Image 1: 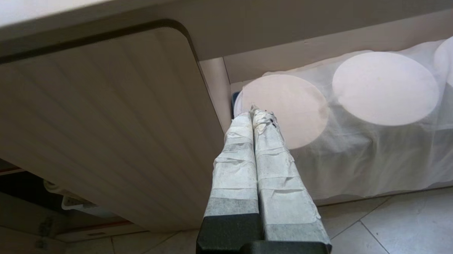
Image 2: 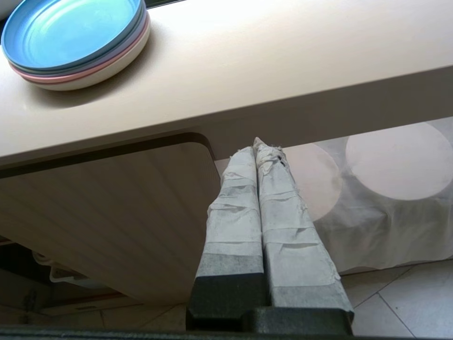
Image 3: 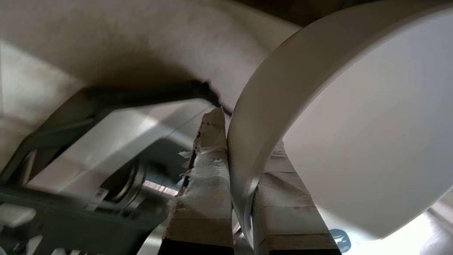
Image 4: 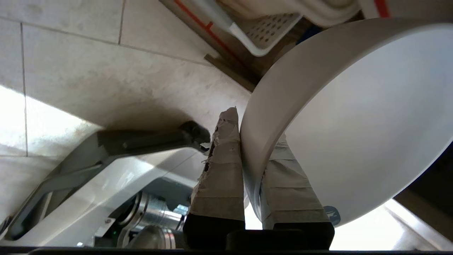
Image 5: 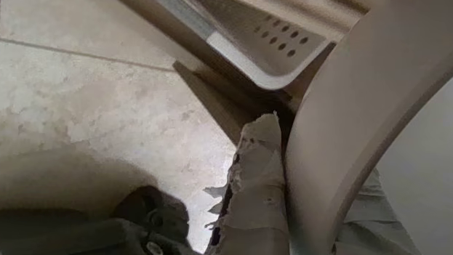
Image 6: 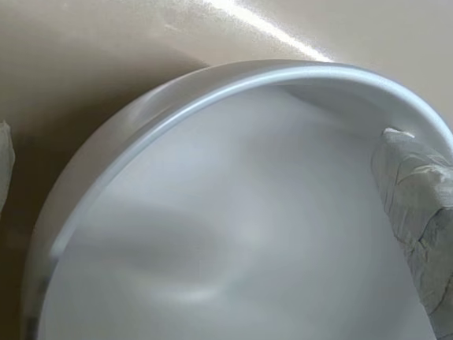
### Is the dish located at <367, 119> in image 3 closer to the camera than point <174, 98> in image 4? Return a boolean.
true

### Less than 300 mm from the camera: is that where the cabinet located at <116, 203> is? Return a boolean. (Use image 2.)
false

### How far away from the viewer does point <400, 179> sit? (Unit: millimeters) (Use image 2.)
about 680 mm

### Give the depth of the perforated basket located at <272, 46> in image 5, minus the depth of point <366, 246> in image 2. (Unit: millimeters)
-300 mm

